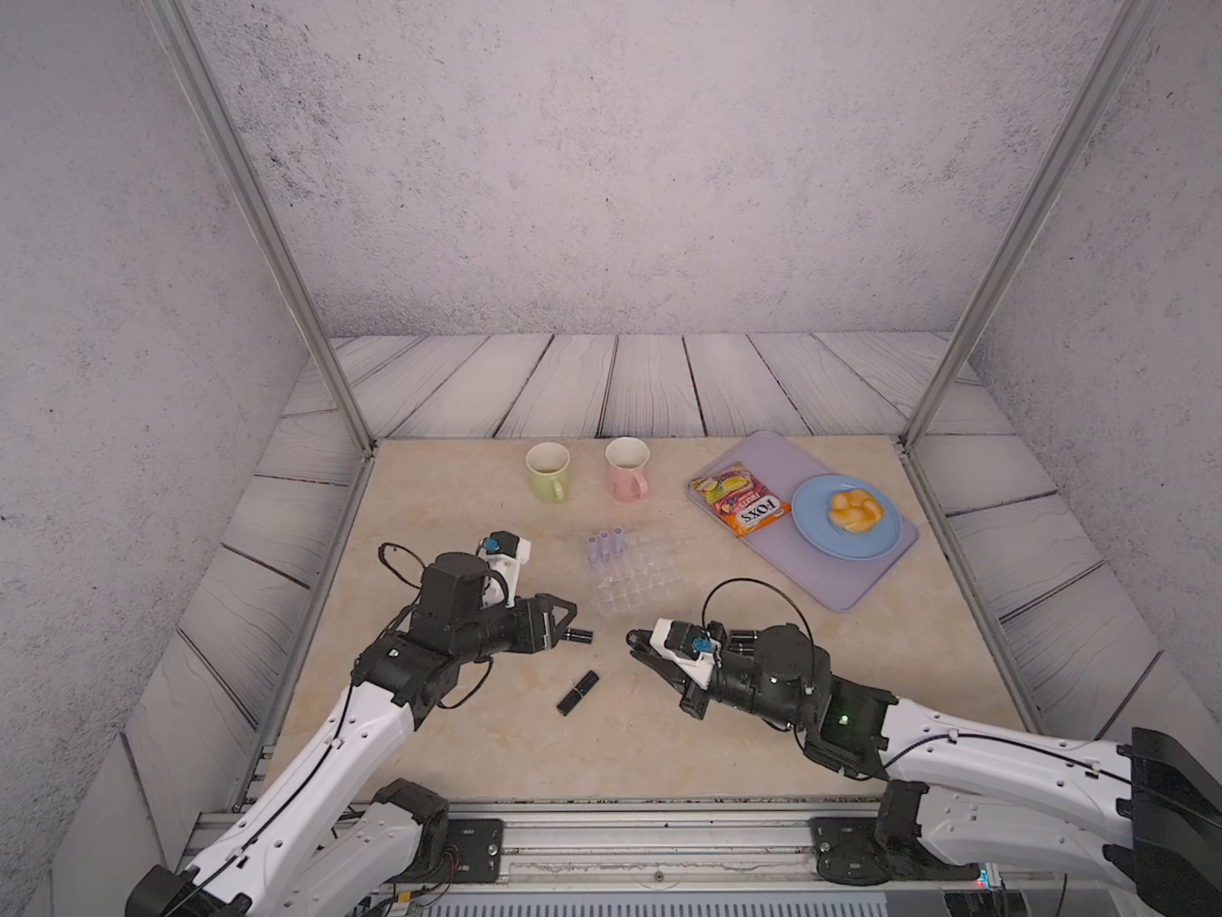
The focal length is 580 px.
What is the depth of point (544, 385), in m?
1.166
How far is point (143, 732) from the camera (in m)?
0.678
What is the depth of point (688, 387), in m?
1.166
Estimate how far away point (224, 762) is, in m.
0.713
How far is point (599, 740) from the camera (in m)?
0.843
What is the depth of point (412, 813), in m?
0.640
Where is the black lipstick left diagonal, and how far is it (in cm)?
(565, 705), 86.3 cm
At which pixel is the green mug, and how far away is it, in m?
(547, 462), 1.083 m
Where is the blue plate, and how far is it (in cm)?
(809, 511), 108.8 cm
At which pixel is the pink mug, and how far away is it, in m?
(627, 458), 1.080 m
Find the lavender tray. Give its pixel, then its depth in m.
(785, 467), 1.187 m
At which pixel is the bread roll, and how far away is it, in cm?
(855, 512), 105.8 cm
